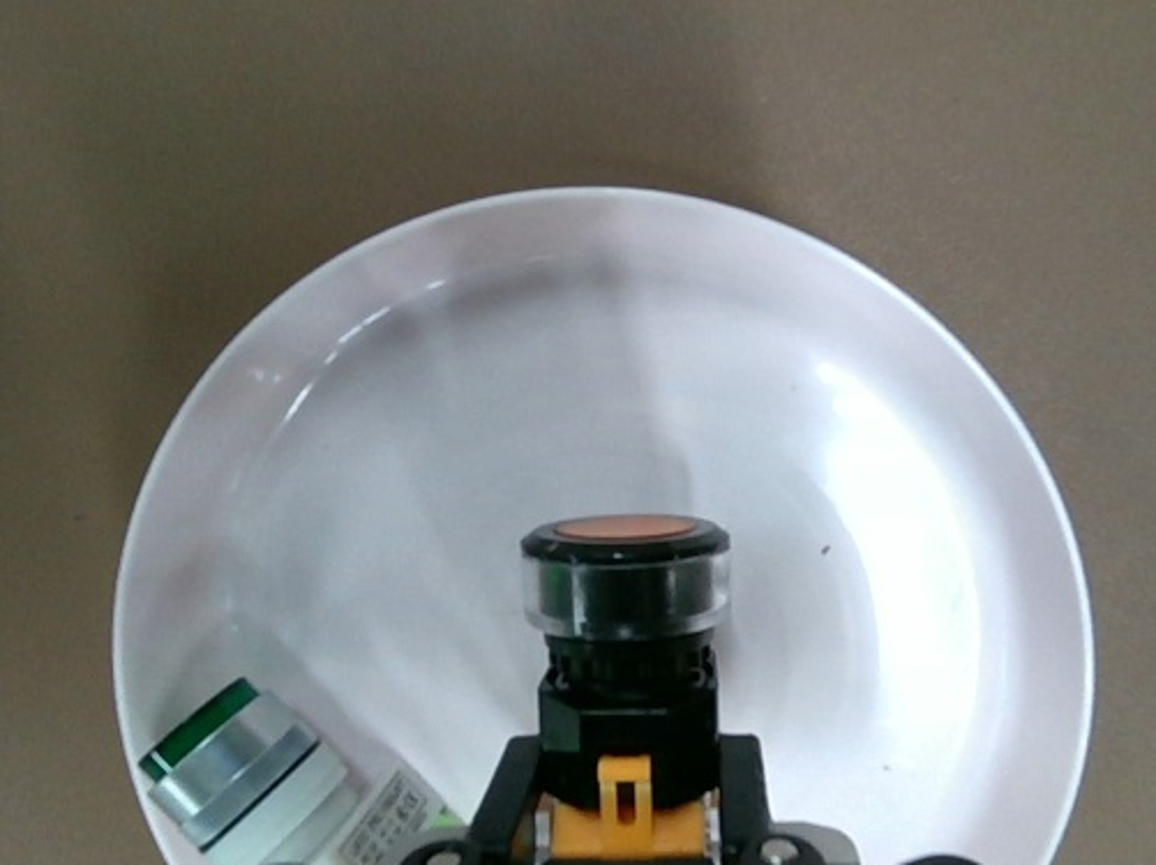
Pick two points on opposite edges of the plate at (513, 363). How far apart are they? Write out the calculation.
Actual size ≈ 17.2 cm
Opposite edges: (153, 462), (1081, 572)
Size in pixels = √((1081 − 153)² + (572 − 462)²) = 934 px
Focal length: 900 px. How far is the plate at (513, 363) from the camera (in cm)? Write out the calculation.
Depth = focal length × actual size ÷ size in pixels = 900 × 17.2 ÷ 934 = 16.6 cm
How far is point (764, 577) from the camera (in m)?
0.181
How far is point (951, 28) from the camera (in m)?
0.168
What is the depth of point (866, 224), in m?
0.174
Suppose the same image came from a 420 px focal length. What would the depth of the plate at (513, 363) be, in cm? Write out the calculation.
Depth = focal length × actual size ÷ size in pixels = 420 × 17.2 ÷ 934 = 7.7 cm
